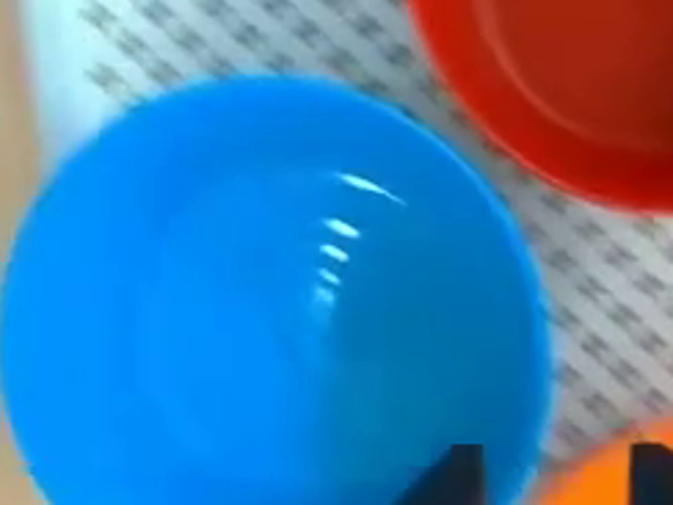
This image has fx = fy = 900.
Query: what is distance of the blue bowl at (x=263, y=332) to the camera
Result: 24.8 centimeters
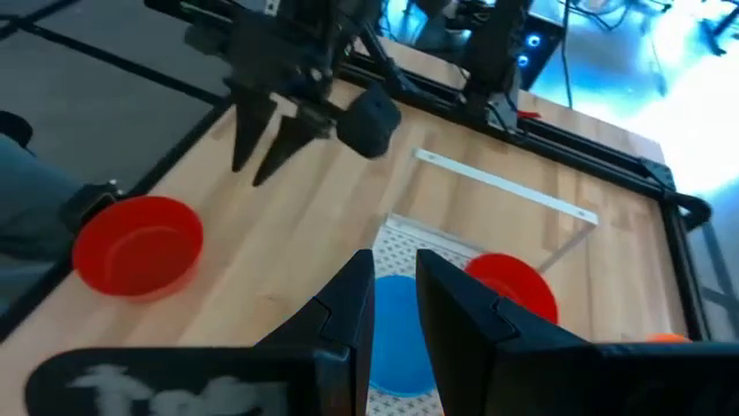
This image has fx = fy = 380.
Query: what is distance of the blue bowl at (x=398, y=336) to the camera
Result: 41.2 centimeters
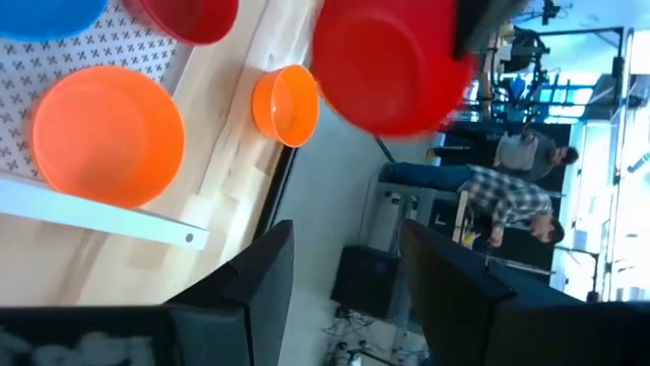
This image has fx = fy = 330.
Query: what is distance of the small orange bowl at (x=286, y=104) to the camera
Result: 53.1 centimeters
